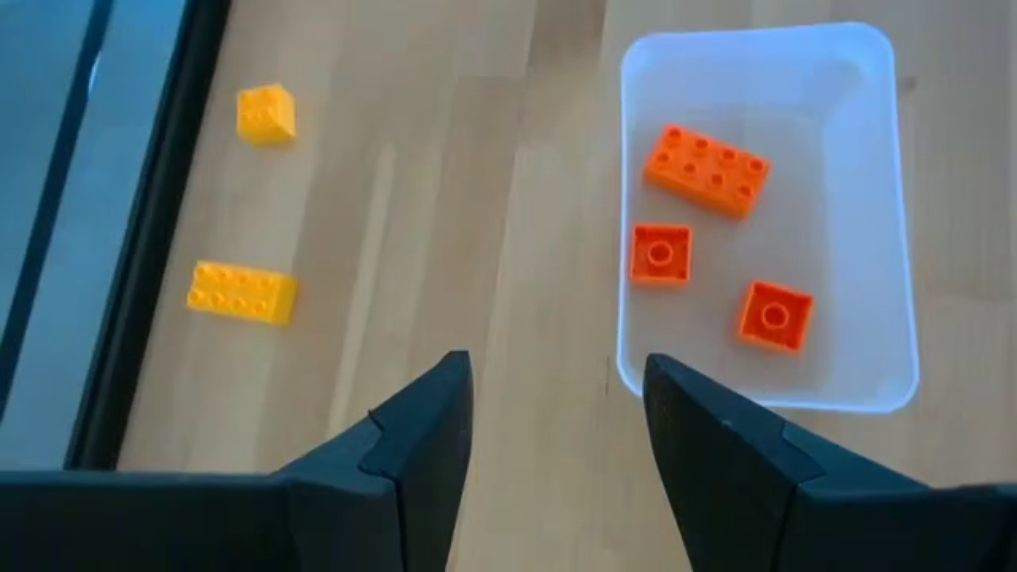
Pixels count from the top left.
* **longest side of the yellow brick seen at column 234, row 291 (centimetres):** 6.9
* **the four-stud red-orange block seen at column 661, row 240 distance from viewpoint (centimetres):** 29.6
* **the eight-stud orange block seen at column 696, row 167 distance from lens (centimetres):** 29.5
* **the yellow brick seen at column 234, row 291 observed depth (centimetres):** 33.2
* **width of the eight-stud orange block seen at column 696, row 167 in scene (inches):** 1.4
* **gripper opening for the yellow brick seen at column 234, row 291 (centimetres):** 3.2
